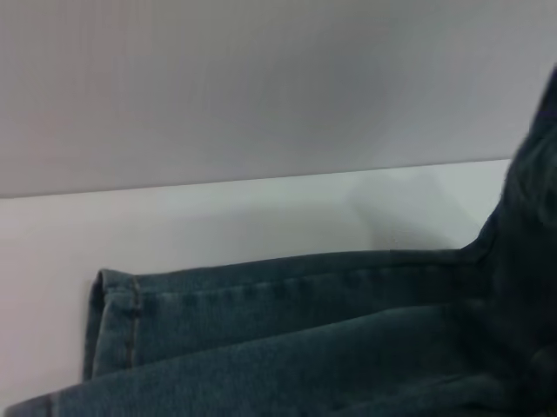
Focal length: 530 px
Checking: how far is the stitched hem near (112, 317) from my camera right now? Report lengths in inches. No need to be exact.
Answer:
10
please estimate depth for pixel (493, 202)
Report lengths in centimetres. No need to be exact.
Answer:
44
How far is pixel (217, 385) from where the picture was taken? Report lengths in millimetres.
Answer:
237
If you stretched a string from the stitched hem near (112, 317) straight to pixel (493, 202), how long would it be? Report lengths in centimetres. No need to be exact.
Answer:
32
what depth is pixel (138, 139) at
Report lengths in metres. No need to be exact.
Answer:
0.34
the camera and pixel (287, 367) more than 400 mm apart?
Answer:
No.
